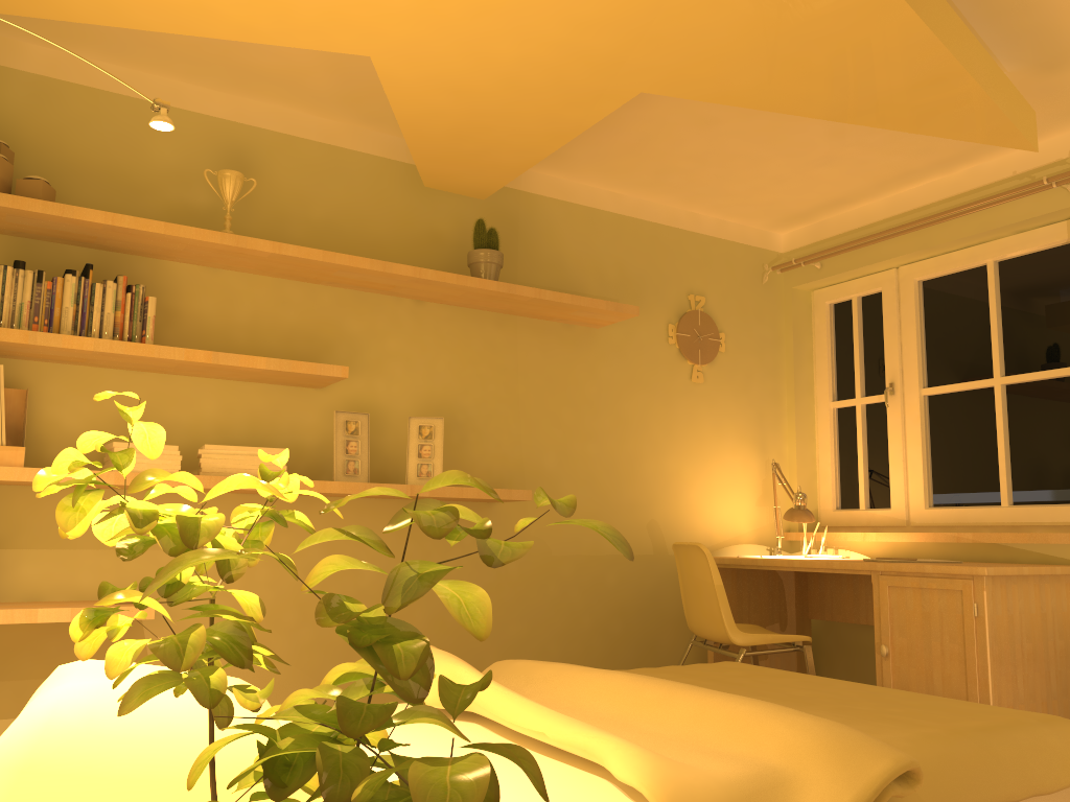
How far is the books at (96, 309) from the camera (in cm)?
293.7
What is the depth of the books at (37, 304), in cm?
286.2
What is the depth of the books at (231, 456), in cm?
313.7
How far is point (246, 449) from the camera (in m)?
3.138
